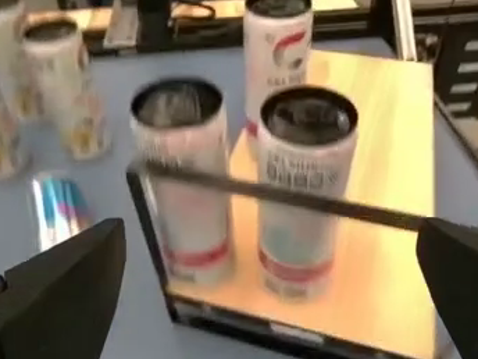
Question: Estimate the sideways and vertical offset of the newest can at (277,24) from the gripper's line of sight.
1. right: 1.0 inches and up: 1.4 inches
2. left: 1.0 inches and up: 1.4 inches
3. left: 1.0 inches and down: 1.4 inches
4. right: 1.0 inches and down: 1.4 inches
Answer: 1

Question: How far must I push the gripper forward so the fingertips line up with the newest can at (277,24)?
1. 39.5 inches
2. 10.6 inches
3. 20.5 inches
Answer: 2

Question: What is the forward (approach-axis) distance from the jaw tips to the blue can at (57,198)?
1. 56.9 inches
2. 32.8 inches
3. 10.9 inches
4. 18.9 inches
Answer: 3

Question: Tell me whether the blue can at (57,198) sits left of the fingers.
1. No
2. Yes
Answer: 2

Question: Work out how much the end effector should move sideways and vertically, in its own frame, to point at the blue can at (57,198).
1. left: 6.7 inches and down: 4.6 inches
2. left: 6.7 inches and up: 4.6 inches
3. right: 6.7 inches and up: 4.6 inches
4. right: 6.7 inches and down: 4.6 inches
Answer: 1

